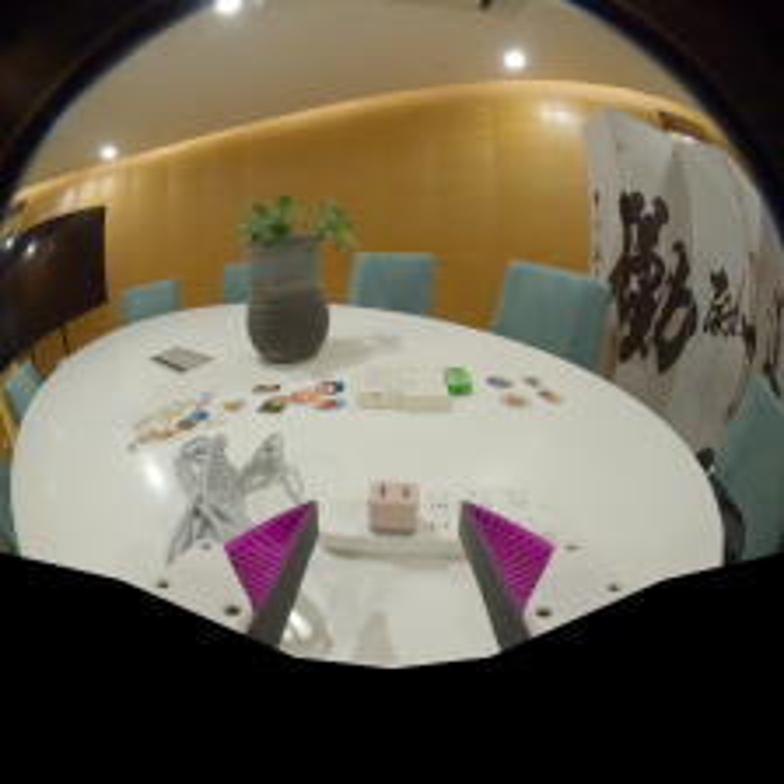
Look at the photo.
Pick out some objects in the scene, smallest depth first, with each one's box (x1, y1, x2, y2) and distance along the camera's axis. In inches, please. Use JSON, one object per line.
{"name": "pink charger plug", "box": [368, 483, 420, 532], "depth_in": 9.1}
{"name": "gray cable", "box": [168, 434, 301, 564], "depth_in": 10.2}
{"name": "white power strip", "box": [318, 486, 556, 556], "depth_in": 10.3}
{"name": "white box", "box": [402, 368, 455, 413], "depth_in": 19.8}
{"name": "gray plant vase", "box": [245, 234, 329, 364], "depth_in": 23.6}
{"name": "gray notebook", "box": [154, 346, 214, 371], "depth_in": 28.5}
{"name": "teal chair", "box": [490, 262, 609, 371], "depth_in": 41.2}
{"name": "teal chair", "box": [119, 280, 178, 326], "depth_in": 56.8}
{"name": "teal chair", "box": [346, 252, 434, 315], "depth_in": 58.4}
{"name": "teal chair", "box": [220, 262, 248, 304], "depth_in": 64.4}

